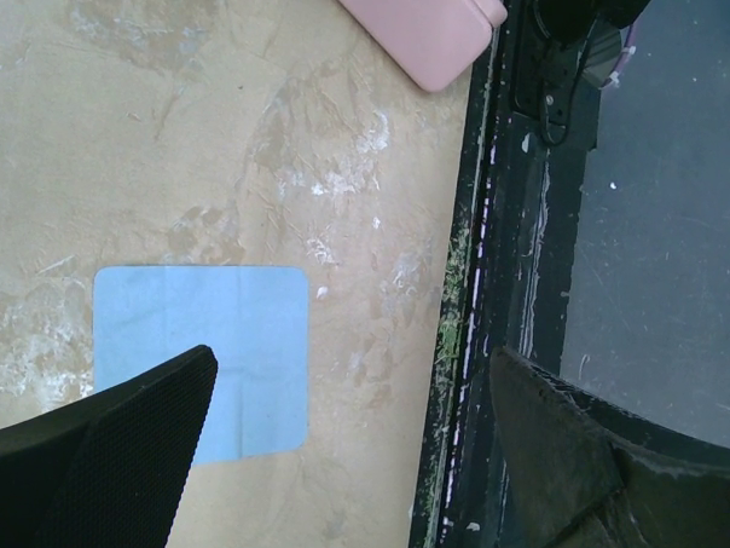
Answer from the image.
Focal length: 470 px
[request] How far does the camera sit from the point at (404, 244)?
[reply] 15.2 inches.
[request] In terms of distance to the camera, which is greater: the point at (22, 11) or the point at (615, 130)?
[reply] The point at (615, 130).
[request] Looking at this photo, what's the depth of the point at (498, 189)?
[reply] 16.6 inches.
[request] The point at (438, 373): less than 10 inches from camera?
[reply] No.
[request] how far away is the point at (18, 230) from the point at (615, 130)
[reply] 20.5 inches.
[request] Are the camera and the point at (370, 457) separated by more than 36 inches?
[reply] No.
